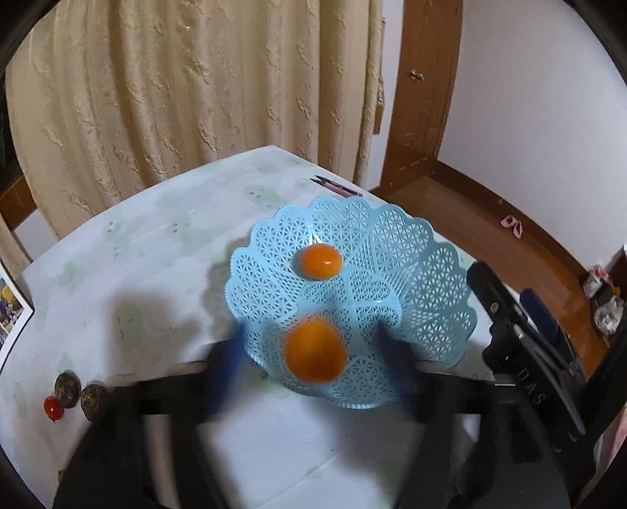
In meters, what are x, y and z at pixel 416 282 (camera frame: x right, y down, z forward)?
(0.111, 0.026, 0.236)

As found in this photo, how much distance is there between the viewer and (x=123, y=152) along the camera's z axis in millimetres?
462

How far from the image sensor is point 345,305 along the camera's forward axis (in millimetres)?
229

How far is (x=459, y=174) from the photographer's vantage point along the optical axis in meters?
1.928

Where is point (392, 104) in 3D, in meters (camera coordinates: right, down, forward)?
(0.476, -0.896, 1.140)

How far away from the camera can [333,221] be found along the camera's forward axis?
27.1 cm

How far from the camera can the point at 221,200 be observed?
0.358m

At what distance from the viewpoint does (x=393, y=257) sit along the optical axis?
25.9cm

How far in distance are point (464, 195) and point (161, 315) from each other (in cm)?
251.2

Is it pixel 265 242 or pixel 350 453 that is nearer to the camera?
pixel 350 453

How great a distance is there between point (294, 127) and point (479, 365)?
0.831 metres

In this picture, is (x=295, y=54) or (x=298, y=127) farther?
(x=298, y=127)

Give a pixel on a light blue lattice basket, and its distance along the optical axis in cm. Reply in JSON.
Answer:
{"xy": [423, 274], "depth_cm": 23.4}

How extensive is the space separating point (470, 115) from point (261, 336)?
2410 mm

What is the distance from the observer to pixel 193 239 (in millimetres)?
296

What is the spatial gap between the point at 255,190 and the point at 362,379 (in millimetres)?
321

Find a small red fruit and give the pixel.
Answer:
(53,407)

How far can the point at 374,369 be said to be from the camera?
17.6 centimetres

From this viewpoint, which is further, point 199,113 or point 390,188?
point 390,188

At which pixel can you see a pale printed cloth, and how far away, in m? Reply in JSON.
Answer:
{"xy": [157, 255], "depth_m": 0.275}
